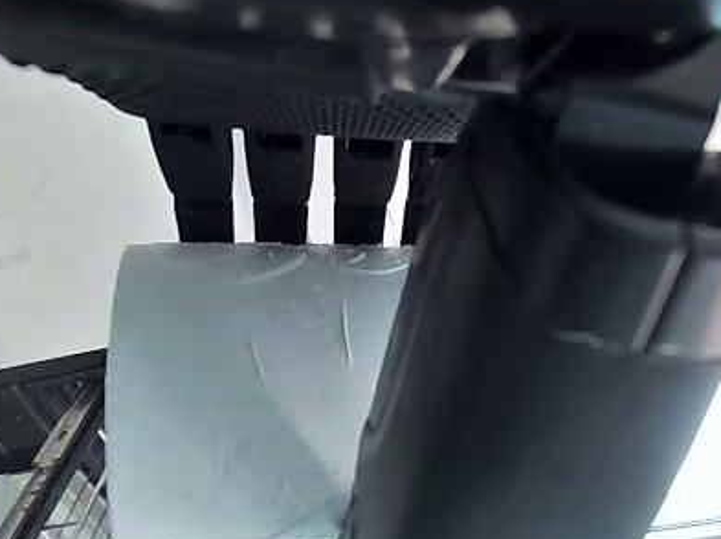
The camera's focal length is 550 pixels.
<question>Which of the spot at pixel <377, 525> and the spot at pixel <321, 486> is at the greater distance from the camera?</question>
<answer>spot at pixel <321, 486></answer>
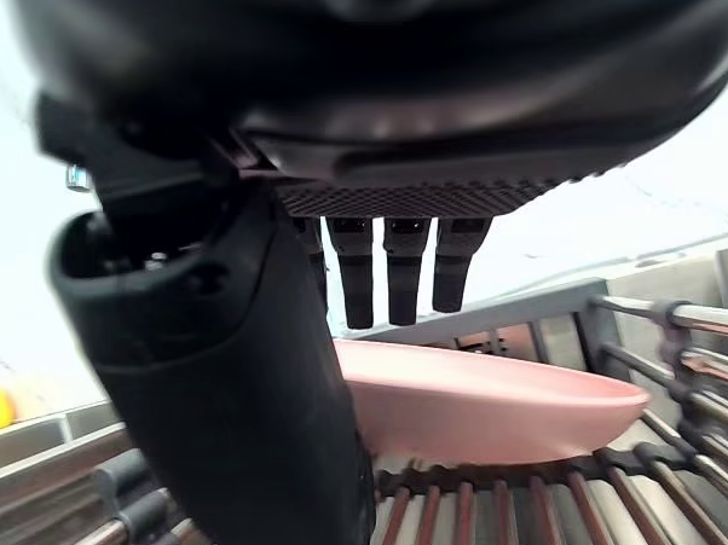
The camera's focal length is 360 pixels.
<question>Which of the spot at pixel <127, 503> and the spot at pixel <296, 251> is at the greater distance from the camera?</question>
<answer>spot at pixel <127, 503></answer>
